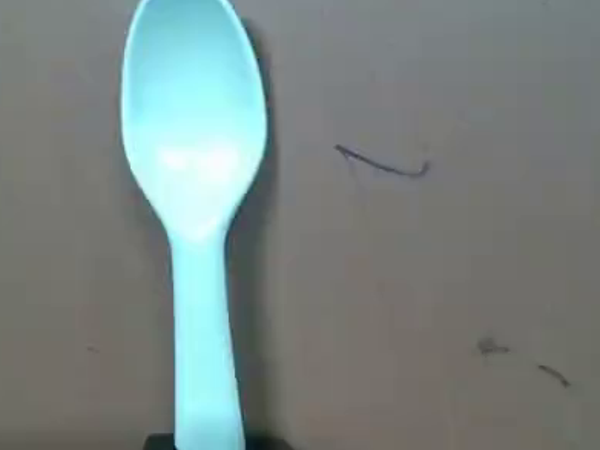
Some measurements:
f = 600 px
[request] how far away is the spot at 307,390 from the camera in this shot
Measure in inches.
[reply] 5.7 in
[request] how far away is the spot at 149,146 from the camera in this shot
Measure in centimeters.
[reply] 13.6 cm
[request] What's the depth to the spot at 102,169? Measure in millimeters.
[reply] 152 mm
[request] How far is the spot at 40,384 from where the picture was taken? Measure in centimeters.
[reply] 17.4 cm
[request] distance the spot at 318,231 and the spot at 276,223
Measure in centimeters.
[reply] 1.0 cm
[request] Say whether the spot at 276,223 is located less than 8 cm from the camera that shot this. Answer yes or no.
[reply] no
